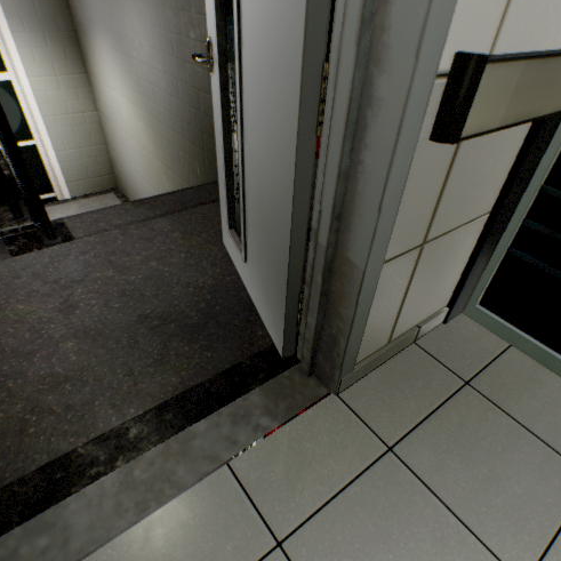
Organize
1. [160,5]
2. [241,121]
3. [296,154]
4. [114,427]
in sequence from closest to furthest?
[296,154] → [114,427] → [241,121] → [160,5]

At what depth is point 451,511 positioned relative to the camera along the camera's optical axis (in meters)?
1.12

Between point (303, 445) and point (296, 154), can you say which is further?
point (303, 445)

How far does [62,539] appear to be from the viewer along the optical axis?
1.03 metres

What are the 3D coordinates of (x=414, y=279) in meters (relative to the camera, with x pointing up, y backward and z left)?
(0.00, -1.35, -0.50)

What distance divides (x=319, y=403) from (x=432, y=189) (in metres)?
0.88

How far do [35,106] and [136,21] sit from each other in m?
2.80

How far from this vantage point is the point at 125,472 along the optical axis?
1.19 metres

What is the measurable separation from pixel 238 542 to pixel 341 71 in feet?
4.23

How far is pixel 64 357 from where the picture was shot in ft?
5.09

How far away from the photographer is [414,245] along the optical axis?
1198 millimetres

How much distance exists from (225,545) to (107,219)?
6.81 feet

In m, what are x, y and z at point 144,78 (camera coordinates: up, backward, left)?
(2.08, -3.99, 1.40)

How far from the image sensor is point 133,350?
160 cm

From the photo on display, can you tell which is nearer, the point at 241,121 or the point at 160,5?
the point at 241,121

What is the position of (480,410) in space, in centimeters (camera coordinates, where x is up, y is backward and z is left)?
(-53, -142, -81)

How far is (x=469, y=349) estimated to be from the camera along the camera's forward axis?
1.68 meters

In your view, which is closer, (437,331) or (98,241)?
(437,331)

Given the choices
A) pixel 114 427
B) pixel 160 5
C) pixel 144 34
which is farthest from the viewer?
pixel 144 34

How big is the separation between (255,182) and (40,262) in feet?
4.62

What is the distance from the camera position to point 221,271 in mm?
2066

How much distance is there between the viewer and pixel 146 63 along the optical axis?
381 centimetres

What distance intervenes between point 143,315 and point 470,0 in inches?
63.7
